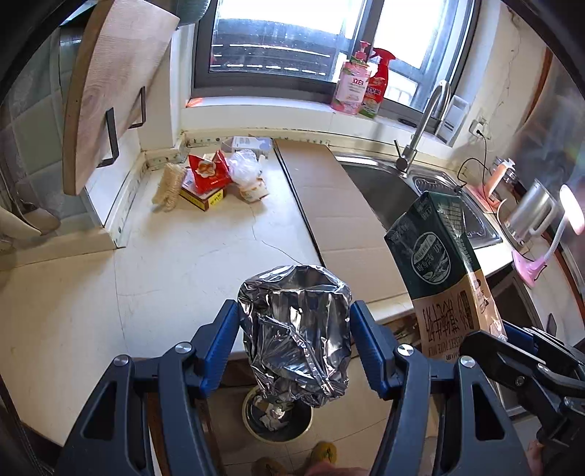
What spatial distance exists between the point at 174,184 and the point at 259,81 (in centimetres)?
50.1

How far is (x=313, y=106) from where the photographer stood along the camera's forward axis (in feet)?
1.97

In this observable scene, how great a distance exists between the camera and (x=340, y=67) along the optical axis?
61.0 cm

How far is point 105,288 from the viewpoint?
252 millimetres

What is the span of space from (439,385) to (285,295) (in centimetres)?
8.1

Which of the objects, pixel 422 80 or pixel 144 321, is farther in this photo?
pixel 422 80

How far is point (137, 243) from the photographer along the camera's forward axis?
1.032 ft

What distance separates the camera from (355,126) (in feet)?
2.13

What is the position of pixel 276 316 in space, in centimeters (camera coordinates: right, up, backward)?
(-0.7, -3.3, -10.7)

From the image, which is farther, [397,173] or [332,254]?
[397,173]

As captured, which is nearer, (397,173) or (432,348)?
(432,348)

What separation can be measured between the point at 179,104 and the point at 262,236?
0.43 meters

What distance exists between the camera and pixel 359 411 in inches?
31.93

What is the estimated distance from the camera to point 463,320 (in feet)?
0.29

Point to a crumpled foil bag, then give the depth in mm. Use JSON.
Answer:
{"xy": [296, 333], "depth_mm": 101}

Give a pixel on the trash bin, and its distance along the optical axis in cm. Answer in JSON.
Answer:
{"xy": [278, 417], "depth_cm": 74.5}

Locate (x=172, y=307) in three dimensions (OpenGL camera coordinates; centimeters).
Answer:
(-15.8, -7.8, -26.5)

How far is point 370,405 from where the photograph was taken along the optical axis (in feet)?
2.72

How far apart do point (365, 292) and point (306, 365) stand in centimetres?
25.4
